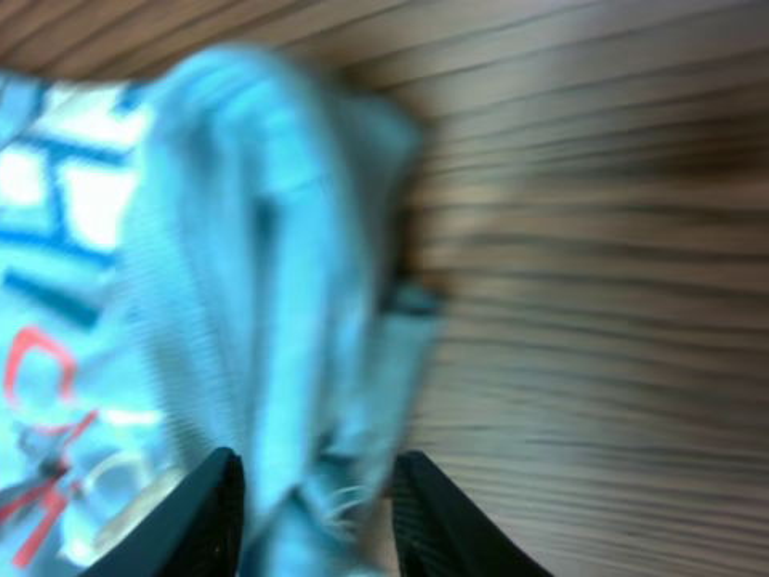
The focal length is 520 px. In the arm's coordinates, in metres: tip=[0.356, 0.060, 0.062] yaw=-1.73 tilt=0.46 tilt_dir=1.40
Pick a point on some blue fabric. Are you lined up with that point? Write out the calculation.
Blue fabric: pixel (177, 199)
Spot straight below the gripper: (414, 331)
Offset right in the image ≈ -0.053 m
Offset up in the image ≈ 0.038 m
Image right, in the arm's axes = (cos(yaw), sin(yaw)) = (cos(-1.73), sin(-1.73)) = (-0.159, -0.987)
Image up, in the arm's axes = (-sin(yaw), cos(yaw)) = (0.987, -0.159)
Move = offset right × image right + offset up × image up = -0.053 × (-0.159, -0.987) + 0.038 × (0.987, -0.159) = (0.046, 0.046) m
Goal = tip + move = (0.356, 0.060) + (0.046, 0.046) = (0.402, 0.106) m
Length of the move = √(0.046² + 0.046²) = 0.065 m
Lined up (within 0.02 m)? 0.065 ≥ 0.02, so no
